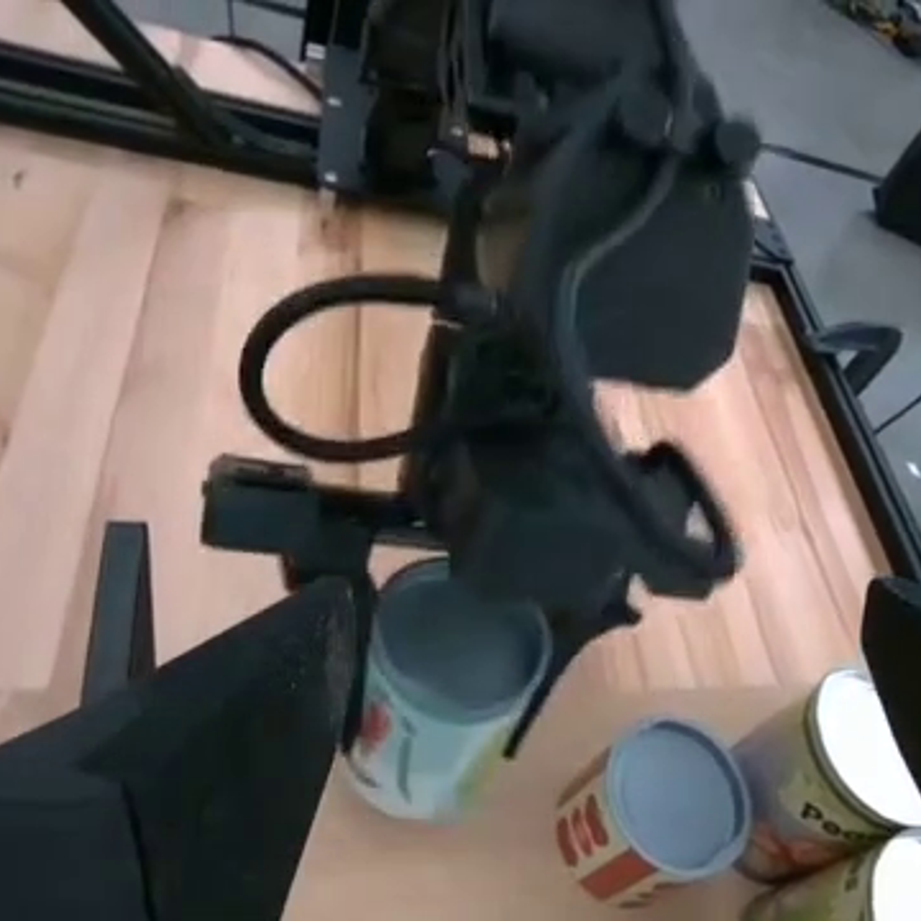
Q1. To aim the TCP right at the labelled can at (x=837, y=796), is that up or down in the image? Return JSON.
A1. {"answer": "down"}

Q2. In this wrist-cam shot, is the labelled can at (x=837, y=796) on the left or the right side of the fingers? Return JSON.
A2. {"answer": "right"}

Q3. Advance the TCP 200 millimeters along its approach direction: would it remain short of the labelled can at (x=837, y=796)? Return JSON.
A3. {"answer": false}

